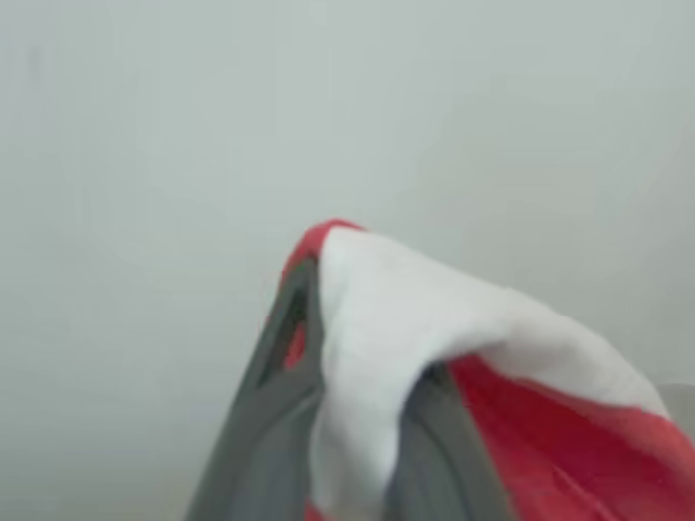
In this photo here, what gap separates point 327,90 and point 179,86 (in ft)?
0.446

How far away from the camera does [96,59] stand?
1.684 feet

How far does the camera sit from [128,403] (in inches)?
25.02

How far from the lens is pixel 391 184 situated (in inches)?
26.71

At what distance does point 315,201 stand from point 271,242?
0.182 feet

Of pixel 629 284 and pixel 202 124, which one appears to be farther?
pixel 629 284

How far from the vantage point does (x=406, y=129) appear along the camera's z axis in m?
0.664

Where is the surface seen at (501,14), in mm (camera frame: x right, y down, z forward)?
(154, -243, 666)

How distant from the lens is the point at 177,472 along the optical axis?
2.260 ft

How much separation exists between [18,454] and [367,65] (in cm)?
45.8

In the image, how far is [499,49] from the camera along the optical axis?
679 millimetres

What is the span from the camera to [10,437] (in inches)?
23.41

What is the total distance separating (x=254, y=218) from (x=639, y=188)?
0.489 meters

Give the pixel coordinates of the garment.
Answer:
(398,347)

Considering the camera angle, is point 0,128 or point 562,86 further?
point 562,86

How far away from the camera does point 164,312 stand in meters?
0.619

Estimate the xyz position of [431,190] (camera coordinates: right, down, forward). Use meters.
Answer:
(0.086, -0.071, 0.703)

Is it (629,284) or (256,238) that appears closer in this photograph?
(256,238)
